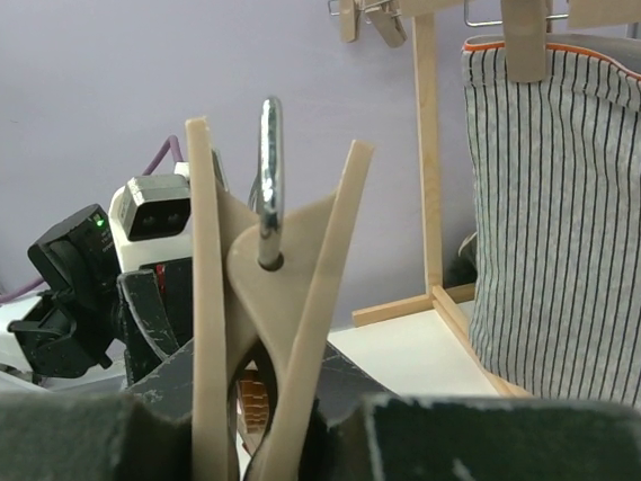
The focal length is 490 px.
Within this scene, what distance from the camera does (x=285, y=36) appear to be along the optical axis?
63.7 centimetres

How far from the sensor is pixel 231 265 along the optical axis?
0.082m

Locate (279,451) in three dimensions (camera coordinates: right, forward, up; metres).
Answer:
(-0.006, 0.067, -0.029)

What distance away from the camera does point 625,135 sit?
0.303 metres

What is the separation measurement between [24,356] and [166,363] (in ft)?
1.316

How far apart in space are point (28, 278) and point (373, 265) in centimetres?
56.8

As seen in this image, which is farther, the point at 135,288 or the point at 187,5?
the point at 187,5

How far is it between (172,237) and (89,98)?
426 mm

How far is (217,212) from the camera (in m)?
0.088

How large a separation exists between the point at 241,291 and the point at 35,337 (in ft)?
1.295

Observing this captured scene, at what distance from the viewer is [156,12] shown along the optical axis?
600 mm

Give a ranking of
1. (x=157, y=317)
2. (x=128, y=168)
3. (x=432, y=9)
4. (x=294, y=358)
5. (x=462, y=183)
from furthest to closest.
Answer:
(x=462, y=183) → (x=128, y=168) → (x=432, y=9) → (x=157, y=317) → (x=294, y=358)

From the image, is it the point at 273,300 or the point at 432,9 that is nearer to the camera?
the point at 273,300

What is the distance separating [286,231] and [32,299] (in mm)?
416

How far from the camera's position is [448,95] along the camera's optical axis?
0.681 meters

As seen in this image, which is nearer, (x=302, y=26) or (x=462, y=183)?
(x=302, y=26)

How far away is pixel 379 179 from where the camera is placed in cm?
75.3

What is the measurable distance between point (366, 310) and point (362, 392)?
0.724 m

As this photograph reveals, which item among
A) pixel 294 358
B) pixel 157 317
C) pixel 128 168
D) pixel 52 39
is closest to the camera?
pixel 294 358

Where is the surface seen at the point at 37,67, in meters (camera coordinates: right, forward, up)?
(-0.373, 0.606, 0.230)

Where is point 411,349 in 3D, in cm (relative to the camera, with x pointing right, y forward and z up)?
(13.1, 73.0, -16.1)

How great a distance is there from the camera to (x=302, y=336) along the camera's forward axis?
75mm

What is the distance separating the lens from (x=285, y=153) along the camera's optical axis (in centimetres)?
71.3
